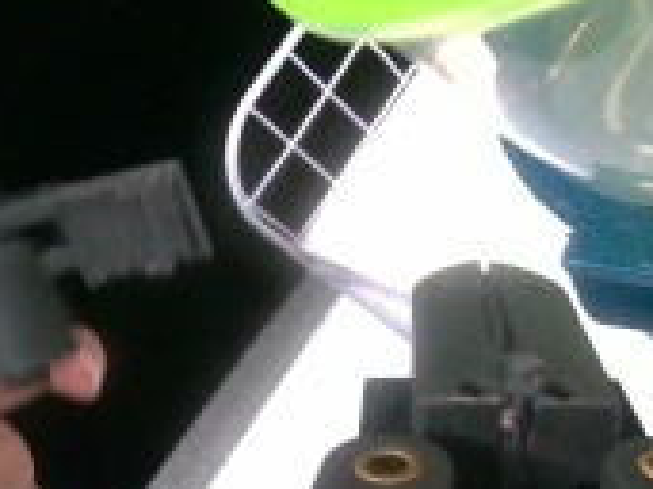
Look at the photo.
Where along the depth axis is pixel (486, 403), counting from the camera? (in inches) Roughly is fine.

3

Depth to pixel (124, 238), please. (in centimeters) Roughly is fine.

22

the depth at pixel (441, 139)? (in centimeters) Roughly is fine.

30

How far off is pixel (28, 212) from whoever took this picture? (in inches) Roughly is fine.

9

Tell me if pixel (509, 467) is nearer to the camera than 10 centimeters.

Yep.

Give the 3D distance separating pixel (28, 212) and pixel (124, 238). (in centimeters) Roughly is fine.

3

